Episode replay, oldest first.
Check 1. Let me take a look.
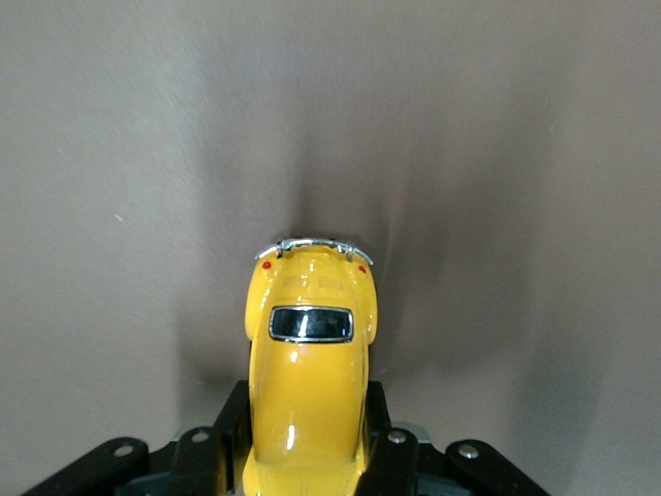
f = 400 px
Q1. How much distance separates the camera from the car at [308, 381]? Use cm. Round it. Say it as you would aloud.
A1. Thirteen centimetres.

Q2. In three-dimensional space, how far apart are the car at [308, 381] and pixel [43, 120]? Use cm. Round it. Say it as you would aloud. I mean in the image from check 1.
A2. Thirteen centimetres.

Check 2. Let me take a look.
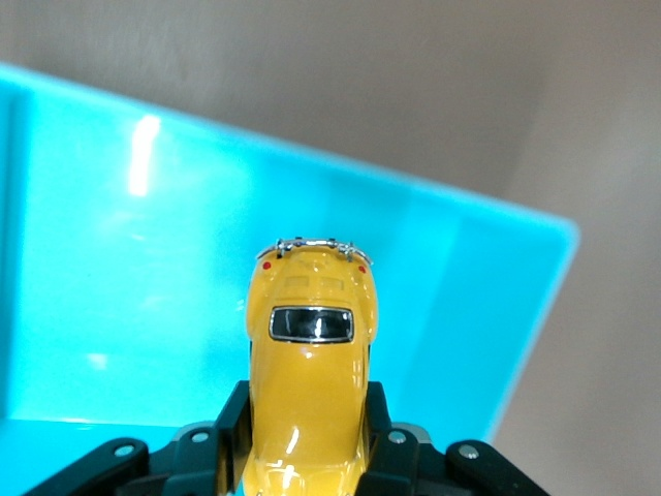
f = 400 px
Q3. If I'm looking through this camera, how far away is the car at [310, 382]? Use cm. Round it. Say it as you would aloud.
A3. Thirteen centimetres.

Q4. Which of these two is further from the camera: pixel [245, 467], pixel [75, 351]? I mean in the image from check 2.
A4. Pixel [75, 351].

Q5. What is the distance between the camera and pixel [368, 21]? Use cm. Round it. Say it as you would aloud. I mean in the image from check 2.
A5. Twenty-five centimetres.

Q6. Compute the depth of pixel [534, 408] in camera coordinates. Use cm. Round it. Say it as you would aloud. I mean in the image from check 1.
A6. Eighteen centimetres.

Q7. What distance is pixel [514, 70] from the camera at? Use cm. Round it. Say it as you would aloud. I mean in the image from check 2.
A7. Twenty-nine centimetres.

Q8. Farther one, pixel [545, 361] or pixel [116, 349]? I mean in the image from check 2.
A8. Pixel [545, 361].

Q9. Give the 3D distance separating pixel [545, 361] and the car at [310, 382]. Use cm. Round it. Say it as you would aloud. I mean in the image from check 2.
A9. Thirty-three centimetres.

